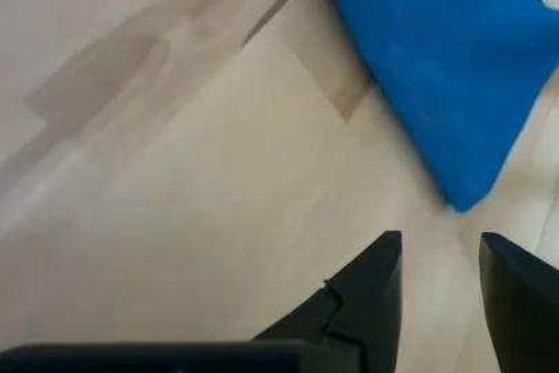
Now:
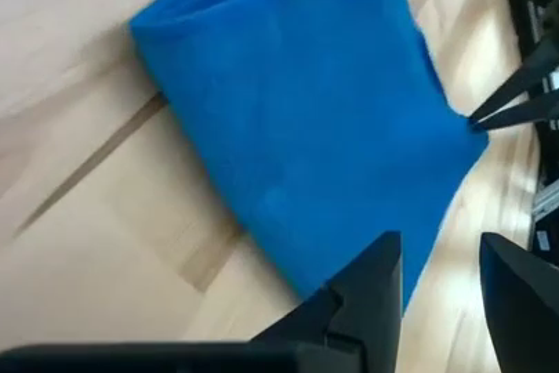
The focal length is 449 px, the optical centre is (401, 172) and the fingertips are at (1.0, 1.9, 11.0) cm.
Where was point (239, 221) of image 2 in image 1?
[371, 72]
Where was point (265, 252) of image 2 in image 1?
[390, 102]
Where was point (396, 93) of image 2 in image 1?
out of view
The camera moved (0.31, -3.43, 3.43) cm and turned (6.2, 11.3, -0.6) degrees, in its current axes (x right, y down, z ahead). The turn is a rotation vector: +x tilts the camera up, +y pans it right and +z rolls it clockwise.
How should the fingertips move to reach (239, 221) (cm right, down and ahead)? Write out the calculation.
Match in image 1: (371, 72)
Lens distortion: small
With the camera's turn undone = (371, 72) rotated by (-6.2, -11.3, 0.6) degrees = (282, 119)
Parallax in y = 119 - 221 = -102 px
Pixels from centre = 119 - 172 = -53 px
Depth = (focal length · move down - pixels from centre · move ahead) / parallax = (449 · (-3.43) - (-53) · 3.43) / (-102) = (-1540.07 - (-181.79)) / (-102) = -1358.28 / (-102) = 13.3 cm
Right of the camera = (x - centre x) · depth / focal length = (239 - 401) · 13.3 / 449 = -4.8 cm
Down from the camera = (y - centre y) · depth / focal length = (221 - 172) · 13.3 / 449 = 1.5 cm
Offset = (right, down, depth) - fingertips = (-4.8, 1.5, 13.3) - (1.0, 1.9, 11.0) = (-5.8, -0.4, 2.3) cm
Between the fingers? no
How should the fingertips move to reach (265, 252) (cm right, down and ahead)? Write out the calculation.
Match in image 1: (390, 102)
Lens distortion: small
With the camera's turn undone = (390, 102) rotated by (-6.2, -11.3, 0.6) degrees = (301, 150)
Parallax in y = 150 - 252 = -102 px
Pixels from centre = 150 - 172 = -22 px
Depth = (focal length · move down - pixels from centre · move ahead) / parallax = (449 · (-3.43) - (-22) · 3.43) / (-102) = (-1540.07 - (-75.46)) / (-102) = -1464.61 / (-102) = 14.4 cm
Right of the camera = (x - centre x) · depth / focal length = (265 - 401) · 14.4 / 449 = -4.4 cm
Down from the camera = (y - centre y) · depth / focal length = (252 - 172) · 14.4 / 449 = 2.6 cm
Offset = (right, down, depth) - fingertips = (-4.4, 2.6, 14.4) - (1.0, 1.9, 11.0) = (-5.4, 0.7, 3.4) cm
Between the fingers? no
